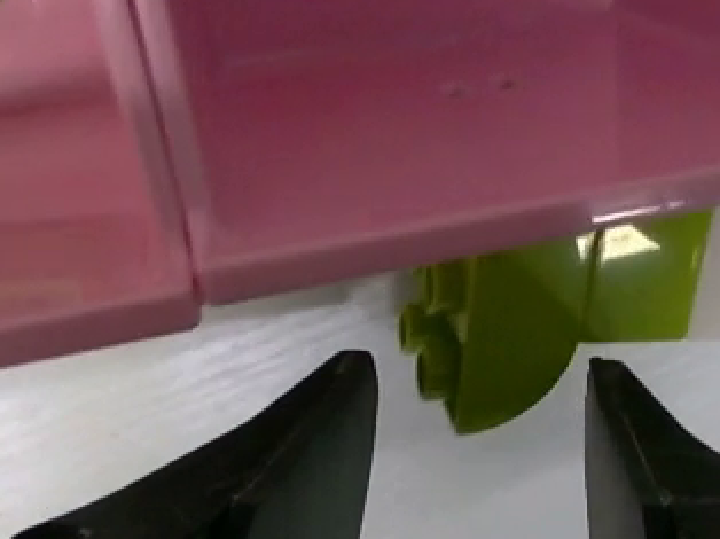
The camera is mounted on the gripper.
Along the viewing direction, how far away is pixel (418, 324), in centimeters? 15.0 cm
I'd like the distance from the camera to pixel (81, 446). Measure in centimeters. 16.8 cm
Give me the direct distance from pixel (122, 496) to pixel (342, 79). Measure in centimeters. 6.6 cm
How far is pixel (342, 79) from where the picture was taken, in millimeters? 131 mm
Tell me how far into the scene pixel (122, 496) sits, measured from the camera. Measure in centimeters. 9.2 cm
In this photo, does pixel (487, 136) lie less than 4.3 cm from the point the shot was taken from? No
